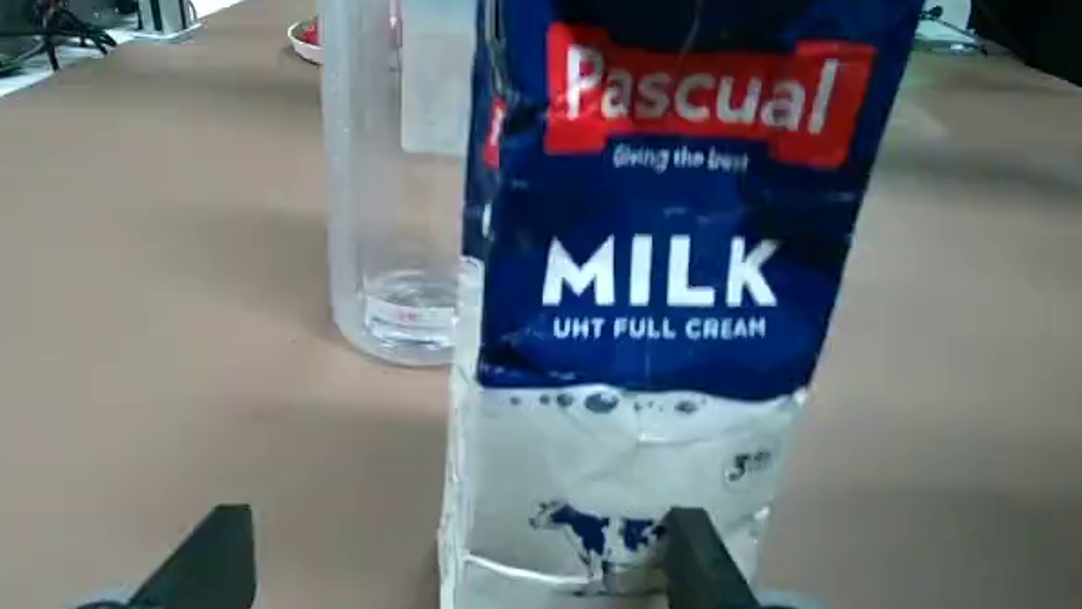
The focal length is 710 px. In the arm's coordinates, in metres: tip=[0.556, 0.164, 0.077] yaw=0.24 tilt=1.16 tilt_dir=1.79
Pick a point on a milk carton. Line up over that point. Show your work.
Milk carton: at (654, 279)
Spot straight below the gripper: (464, 516)
Error right in the image ≈ 0.031 m
Error up in the image ≈ -0.003 m
Image right, in the arm's axes = (cos(yaw), sin(yaw)) = (cos(0.24), sin(0.24)) = (0.971, 0.238)
Image up, in the arm's axes = (-sin(yaw), cos(yaw)) = (-0.238, 0.971)
Move = error right × image right + error up × image up = 0.031 × (0.971, 0.238) + (-0.003) × (-0.238, 0.971) = (0.031, 0.004) m
New position = tip + move = (0.556, 0.164) + (0.031, 0.004) = (0.587, 0.168) m
Distance to move = √(0.031² + 0.004²) = 0.031 m
Lined up already (within 0.02 m)? 0.031 ≥ 0.02, so no
